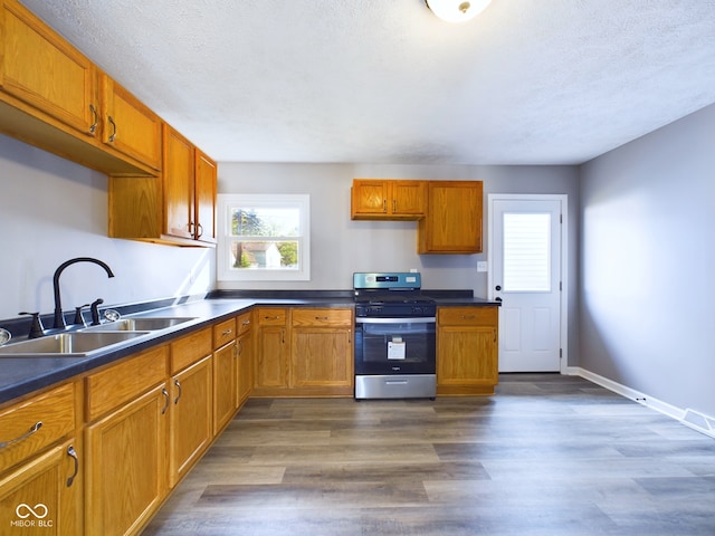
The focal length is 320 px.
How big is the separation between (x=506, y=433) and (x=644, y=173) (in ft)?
8.59

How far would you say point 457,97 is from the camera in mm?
2236

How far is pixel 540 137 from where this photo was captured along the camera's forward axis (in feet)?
9.61

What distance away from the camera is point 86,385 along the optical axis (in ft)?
3.62

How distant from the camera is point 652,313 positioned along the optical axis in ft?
9.09

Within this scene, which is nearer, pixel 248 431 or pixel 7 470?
pixel 7 470

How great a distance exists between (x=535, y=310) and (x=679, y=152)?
1.89 metres

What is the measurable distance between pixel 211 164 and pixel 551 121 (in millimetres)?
2879

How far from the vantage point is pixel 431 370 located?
9.75 ft

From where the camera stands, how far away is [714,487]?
178cm

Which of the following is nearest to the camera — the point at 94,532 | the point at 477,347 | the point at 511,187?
the point at 94,532

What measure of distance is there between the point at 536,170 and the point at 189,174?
3653 millimetres

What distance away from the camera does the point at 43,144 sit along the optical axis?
1.58 m

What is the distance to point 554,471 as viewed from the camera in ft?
6.26

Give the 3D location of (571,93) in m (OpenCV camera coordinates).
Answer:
(1.47, -1.20, 2.19)

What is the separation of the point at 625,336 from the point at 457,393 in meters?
1.71

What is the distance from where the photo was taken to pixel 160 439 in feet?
4.99

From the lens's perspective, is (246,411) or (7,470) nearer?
(7,470)

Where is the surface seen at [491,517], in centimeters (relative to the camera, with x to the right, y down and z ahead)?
(66, 123, 157)

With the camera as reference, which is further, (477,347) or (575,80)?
(477,347)

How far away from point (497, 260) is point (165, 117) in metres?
3.55

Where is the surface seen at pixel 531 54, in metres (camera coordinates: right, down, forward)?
(0.98, -1.20, 1.79)

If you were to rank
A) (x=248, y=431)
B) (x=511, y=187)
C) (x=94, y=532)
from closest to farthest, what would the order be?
(x=94, y=532)
(x=248, y=431)
(x=511, y=187)
